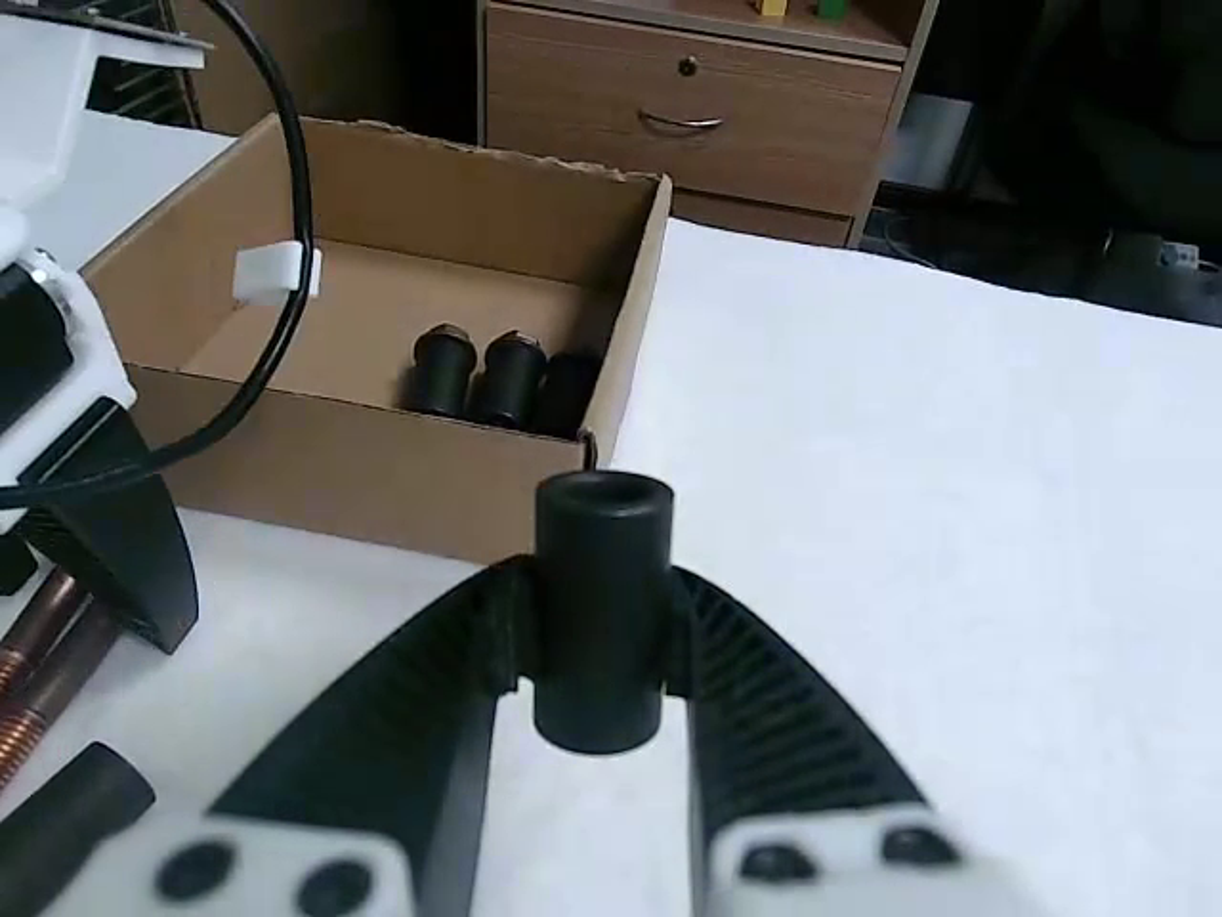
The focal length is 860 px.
Operator: How far off is the upright black sleeve from whoever took this picture? Measure in cm. A rough figure will do.
Robot: 12 cm
Operator: Set the gripper width for the upright black sleeve: how wide is it? Measure in cm. A rough figure will do.
Robot: 2 cm
Operator: How long is the upright black sleeve in reality? Measure in cm. A rough figure will do.
Robot: 4 cm
